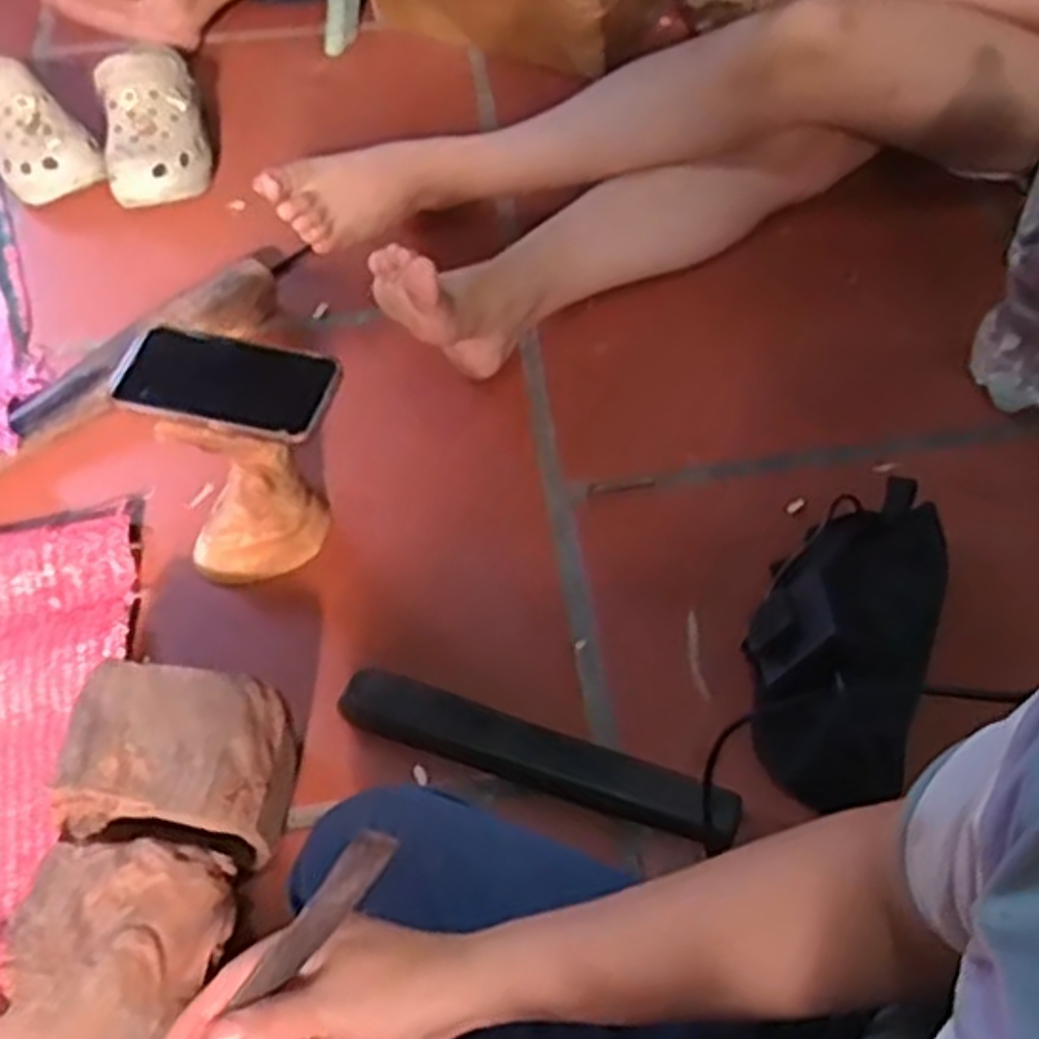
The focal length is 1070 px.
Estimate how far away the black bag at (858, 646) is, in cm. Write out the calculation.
Edges: (892, 478), (815, 813)
True span: about 25.9 cm
Apparent span = sqrt((892 - 815)^2 + (813 - 478)^2) = 344 px
Distance from the camera = focal length * true span / apparent span = 1070 * 25.9 / 344 = 80.6 cm
